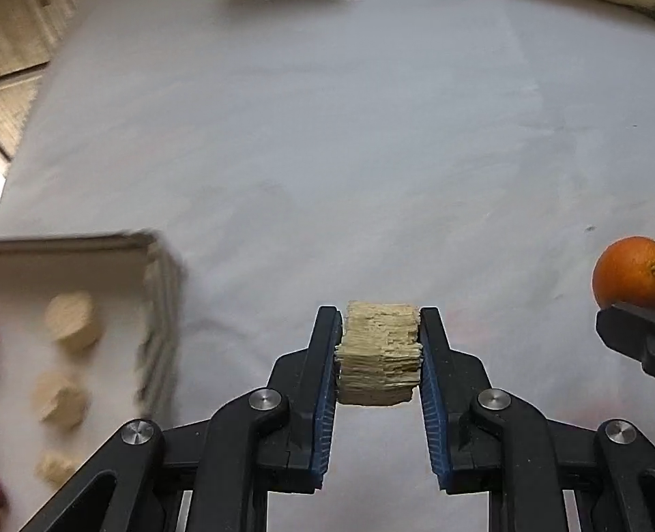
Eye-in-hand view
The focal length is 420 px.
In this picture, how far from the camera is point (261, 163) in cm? It's about 24 cm away.
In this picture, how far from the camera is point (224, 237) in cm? It's about 22 cm away.
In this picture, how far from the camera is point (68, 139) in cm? It's about 26 cm away.
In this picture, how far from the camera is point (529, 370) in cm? It's about 18 cm away.
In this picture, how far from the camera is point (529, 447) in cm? It's about 7 cm away.
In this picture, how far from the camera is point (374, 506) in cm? It's about 16 cm away.
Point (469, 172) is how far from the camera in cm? The camera is 22 cm from point (469, 172).
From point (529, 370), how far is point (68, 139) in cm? Somewhere around 33 cm.
